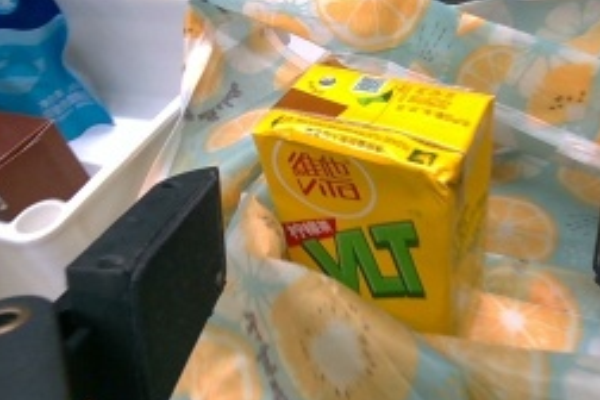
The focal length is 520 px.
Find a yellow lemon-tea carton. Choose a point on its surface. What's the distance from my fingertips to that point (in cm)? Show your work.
Where the fingertips would meet: pixel (404, 193), depth ~ 11.2 cm
Yellow lemon-tea carton: pixel (372, 144), depth ~ 14.1 cm
Forward = object depth - fingertip depth = 14.1 - 11.2 = 2.9 cm
Right of the fingertips ~ -0.6 cm
Down from the fingertips ~ -1.2 cm
Straight-line distance = sqrt(forward**2 + right**2 + down**2) = sqrt(2.9**2 + (-0.6)**2 + (-1.2)**2) = 3.2 cm
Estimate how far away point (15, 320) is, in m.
0.060
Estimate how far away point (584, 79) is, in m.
0.194
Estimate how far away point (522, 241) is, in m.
0.243
